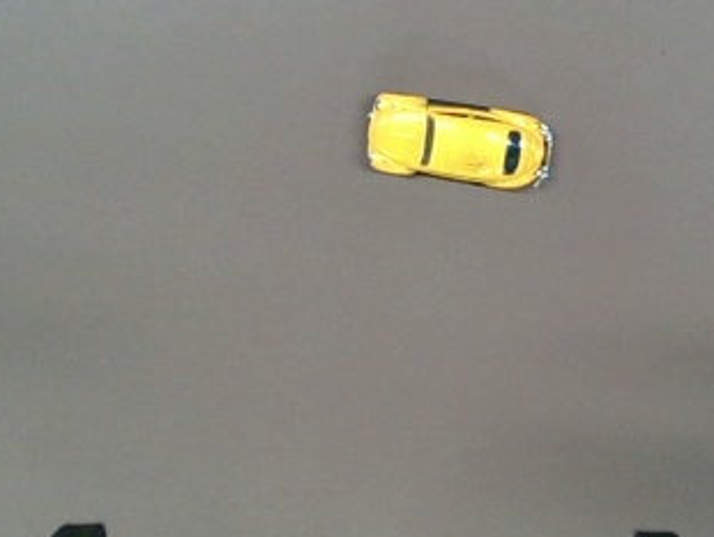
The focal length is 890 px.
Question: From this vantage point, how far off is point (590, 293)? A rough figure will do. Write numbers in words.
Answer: Five hundred fifty-eight millimetres.

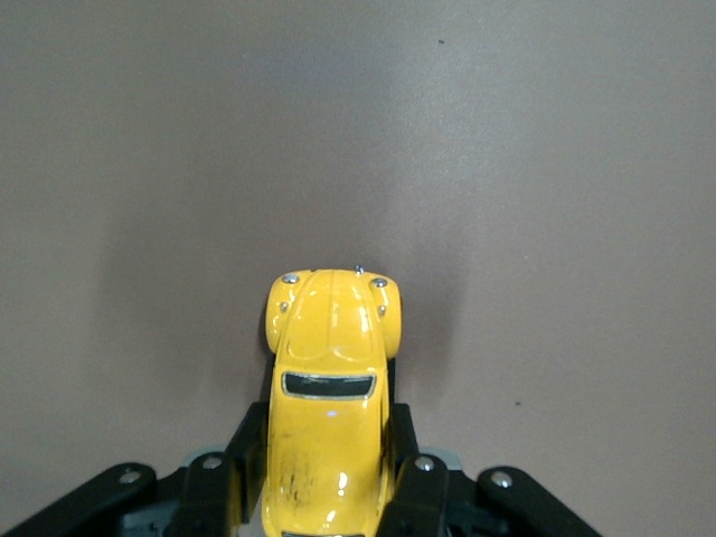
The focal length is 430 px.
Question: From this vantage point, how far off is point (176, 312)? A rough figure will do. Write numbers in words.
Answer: One hundred sixty-five millimetres.

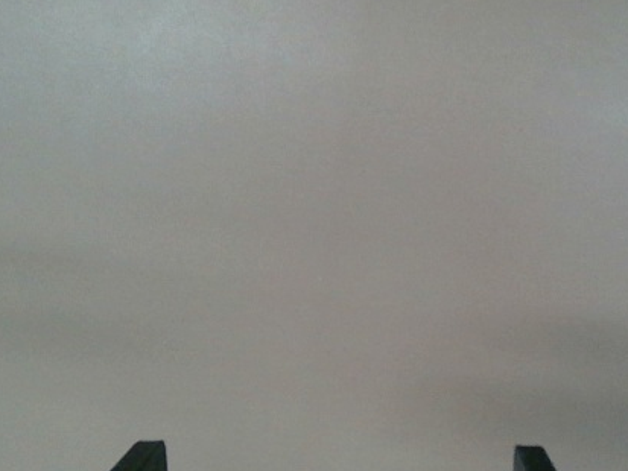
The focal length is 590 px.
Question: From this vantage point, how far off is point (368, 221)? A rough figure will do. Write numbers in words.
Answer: Five hundred sixty-eight millimetres.

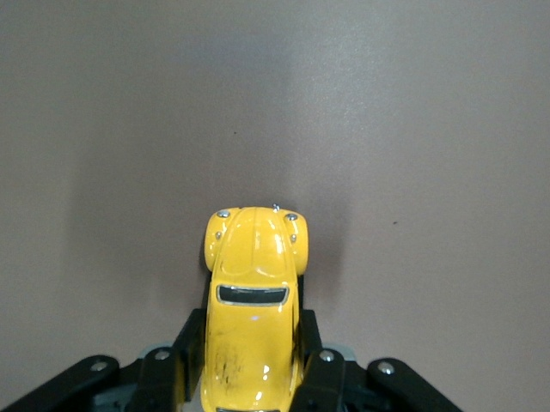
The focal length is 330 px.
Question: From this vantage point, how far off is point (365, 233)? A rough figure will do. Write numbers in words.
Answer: One hundred seventy-two millimetres.

